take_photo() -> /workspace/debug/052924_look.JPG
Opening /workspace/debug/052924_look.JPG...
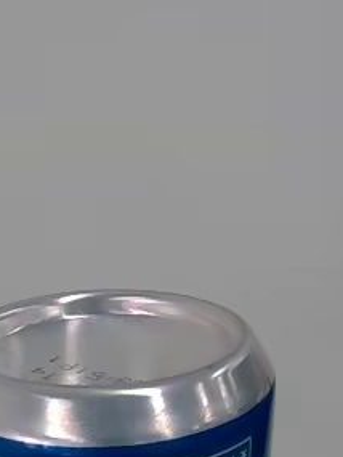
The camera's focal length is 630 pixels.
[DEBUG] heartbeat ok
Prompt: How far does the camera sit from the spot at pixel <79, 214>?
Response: 0.307 m

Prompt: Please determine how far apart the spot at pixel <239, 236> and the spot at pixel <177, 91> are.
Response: 0.094 m

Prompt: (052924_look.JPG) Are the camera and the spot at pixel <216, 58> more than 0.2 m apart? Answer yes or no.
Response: Yes

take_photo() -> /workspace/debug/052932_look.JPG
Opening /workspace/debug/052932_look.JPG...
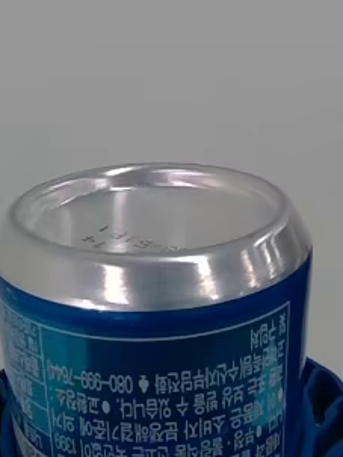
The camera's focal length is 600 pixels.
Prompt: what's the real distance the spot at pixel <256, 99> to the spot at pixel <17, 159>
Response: 0.126 m

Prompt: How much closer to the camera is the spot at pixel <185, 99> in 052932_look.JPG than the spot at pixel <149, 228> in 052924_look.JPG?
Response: 0.080 m

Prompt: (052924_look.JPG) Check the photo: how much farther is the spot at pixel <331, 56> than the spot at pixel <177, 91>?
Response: 0.077 m

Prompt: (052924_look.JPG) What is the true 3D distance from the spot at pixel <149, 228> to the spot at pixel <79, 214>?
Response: 0.045 m

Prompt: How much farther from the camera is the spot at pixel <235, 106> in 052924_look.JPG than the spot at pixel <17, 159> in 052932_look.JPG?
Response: 0.154 m

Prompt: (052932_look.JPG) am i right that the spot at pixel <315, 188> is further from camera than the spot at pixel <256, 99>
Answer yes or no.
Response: Yes

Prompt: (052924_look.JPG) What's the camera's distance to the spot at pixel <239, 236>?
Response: 0.382 m

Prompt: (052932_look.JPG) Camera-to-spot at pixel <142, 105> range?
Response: 0.243 m

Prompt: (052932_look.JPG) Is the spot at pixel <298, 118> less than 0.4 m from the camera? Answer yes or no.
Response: Yes

